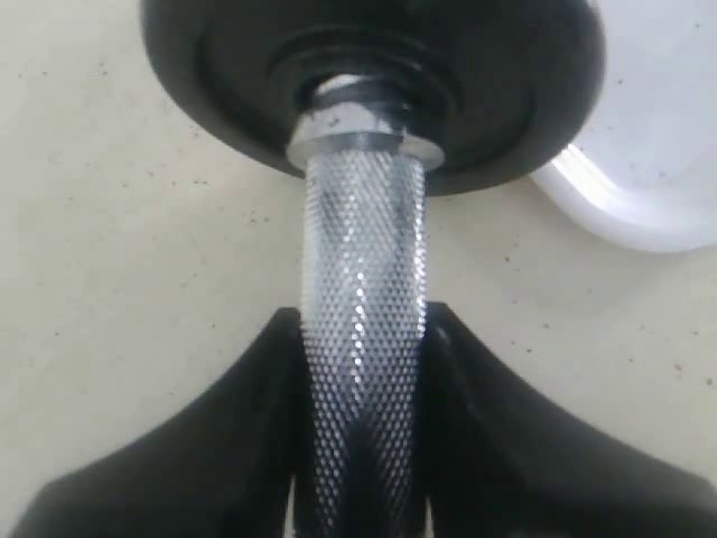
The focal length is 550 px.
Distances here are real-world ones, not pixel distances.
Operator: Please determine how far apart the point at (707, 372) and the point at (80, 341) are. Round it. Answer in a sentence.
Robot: The real-world distance between the point at (707, 372) and the point at (80, 341) is approximately 17 centimeters.
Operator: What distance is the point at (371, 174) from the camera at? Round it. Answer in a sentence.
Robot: Looking through the camera, the point at (371, 174) is about 10 centimeters away.
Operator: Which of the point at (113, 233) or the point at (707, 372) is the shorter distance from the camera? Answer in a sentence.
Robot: Looking at the point at (113, 233) and the point at (707, 372), what sits nearer the lens is the point at (707, 372).
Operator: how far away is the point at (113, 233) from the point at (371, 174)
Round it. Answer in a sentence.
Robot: The segment joining the point at (371, 174) and the point at (113, 233) has a length of 10 centimeters.
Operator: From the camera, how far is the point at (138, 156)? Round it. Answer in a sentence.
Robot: The point at (138, 156) sits 18 centimeters from the camera.
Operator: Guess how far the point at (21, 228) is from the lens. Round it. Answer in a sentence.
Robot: The point at (21, 228) lies at roughly 17 centimeters from the camera.
